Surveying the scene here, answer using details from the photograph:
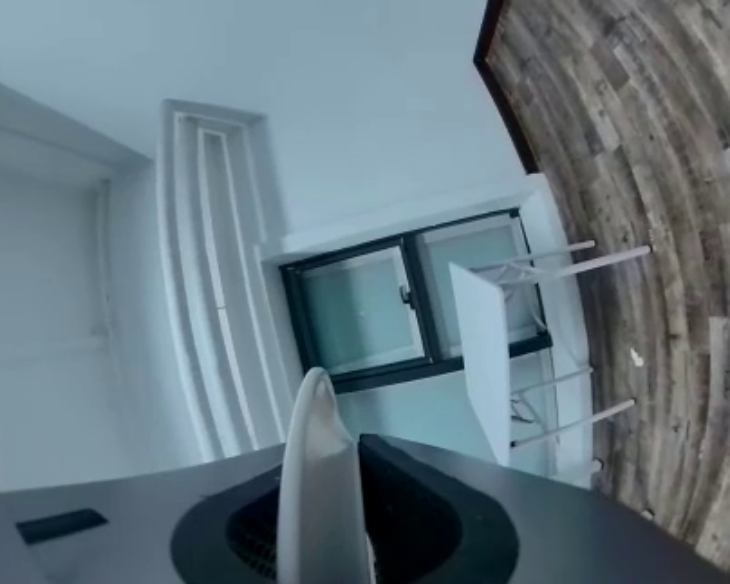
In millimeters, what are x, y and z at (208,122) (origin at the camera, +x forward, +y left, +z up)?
(1496, 1011, 1134)

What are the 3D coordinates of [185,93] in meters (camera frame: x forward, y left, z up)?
(1.190, 0.998, 1.146)

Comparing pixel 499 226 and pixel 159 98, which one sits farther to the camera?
pixel 499 226

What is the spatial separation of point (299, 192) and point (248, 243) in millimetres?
444

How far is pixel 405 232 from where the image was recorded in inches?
68.23

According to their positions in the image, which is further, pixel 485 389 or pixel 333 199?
pixel 333 199

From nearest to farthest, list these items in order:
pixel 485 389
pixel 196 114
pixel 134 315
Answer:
pixel 485 389, pixel 196 114, pixel 134 315

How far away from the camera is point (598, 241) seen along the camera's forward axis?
1100 millimetres

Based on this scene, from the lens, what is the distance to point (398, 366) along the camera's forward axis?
1.757 metres

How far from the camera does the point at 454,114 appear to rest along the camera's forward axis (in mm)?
1471

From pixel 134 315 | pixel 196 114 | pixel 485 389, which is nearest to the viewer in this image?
pixel 485 389

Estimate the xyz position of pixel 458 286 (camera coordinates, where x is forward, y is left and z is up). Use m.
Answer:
(1.267, -0.442, 0.028)

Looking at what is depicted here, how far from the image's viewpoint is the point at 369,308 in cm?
182.8

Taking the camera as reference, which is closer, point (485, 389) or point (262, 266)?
point (485, 389)

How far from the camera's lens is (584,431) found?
132.1cm

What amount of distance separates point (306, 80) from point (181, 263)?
1294mm

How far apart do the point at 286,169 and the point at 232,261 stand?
664mm

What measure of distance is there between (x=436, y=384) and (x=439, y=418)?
0.259m

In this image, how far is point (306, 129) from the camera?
1570mm

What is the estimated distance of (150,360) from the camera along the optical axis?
5.118ft

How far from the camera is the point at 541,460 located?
164.1 centimetres

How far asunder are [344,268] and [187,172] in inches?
44.78

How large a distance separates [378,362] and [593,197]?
5.106 ft
